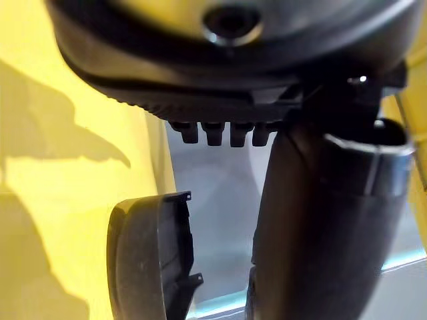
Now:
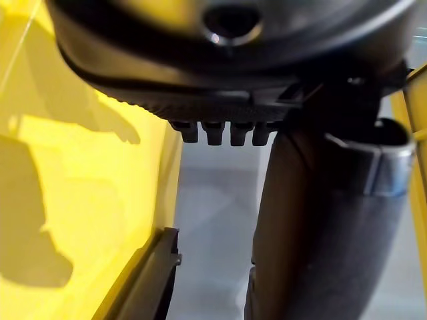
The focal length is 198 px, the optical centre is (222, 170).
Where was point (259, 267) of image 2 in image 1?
on the gripper
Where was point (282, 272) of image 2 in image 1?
on the gripper
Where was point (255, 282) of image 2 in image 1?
on the gripper
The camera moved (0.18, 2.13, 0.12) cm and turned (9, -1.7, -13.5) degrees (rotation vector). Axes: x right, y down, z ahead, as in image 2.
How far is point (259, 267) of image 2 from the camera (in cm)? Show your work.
Same point in image 1: it moves with the camera, so can't triangulate
Depth ≈ 6.6 cm
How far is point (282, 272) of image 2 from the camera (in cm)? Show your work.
Same point in image 1: it moves with the camera, so can't triangulate
Depth ≈ 5.5 cm
